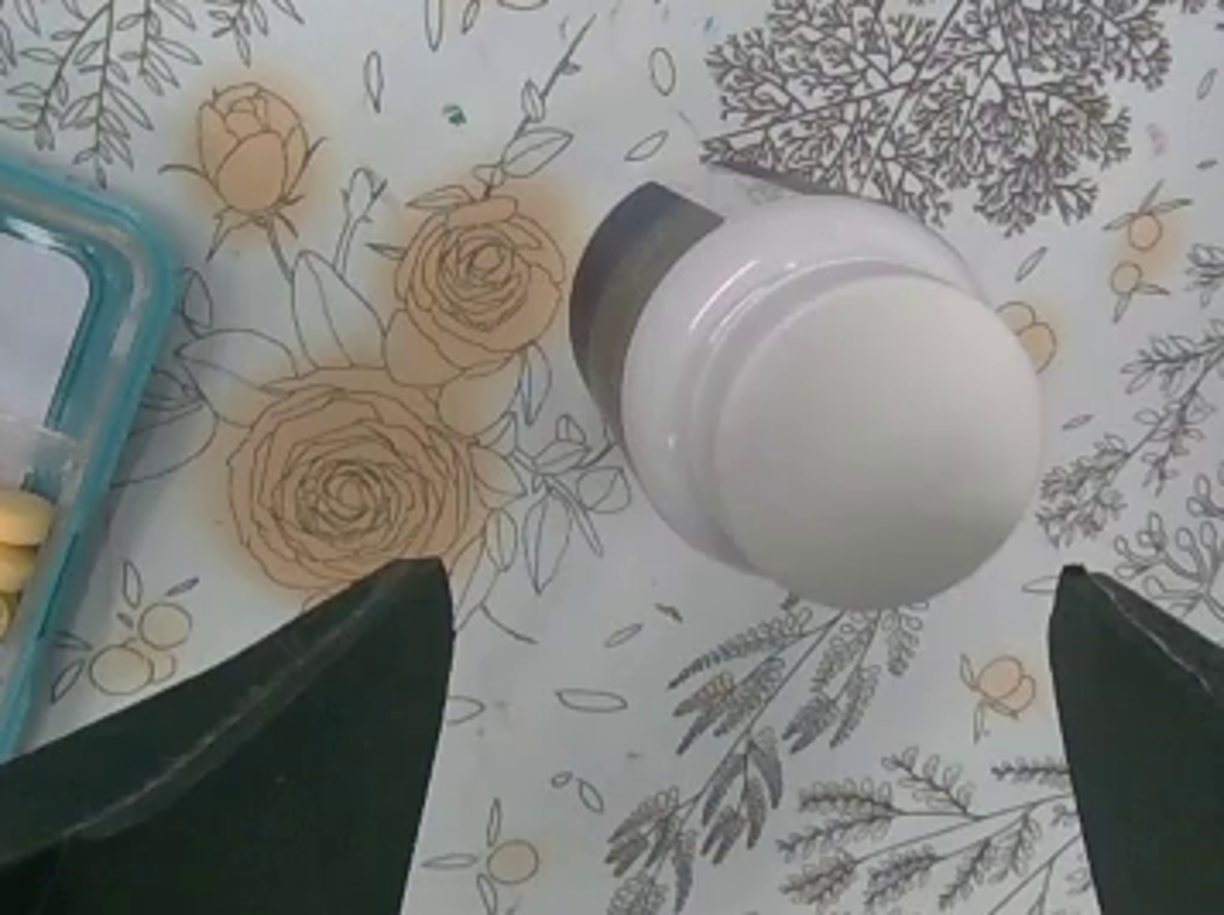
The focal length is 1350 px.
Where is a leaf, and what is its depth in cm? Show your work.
Position in the image: (344, 337)
Endpoints: (337, 272), (337, 364)
Size in the image = 364 - 272 = 92 px
True size: about 1.5 cm
Depth = focal length * true size / size in the image = 1350 * 1.5 / 92 = 22.0 cm
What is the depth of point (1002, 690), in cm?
26.5
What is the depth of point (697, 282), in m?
0.159
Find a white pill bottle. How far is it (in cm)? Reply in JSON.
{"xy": [814, 392], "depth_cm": 14.4}
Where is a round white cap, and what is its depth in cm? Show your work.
Position in the image: (876, 443)
Endpoints: (714, 442), (1040, 442)
Size in the image = 1040 - 714 = 326 px
True size: about 3.8 cm
Depth = focal length * true size / size in the image = 1350 * 3.8 / 326 = 15.7 cm
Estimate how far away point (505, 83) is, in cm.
21.1
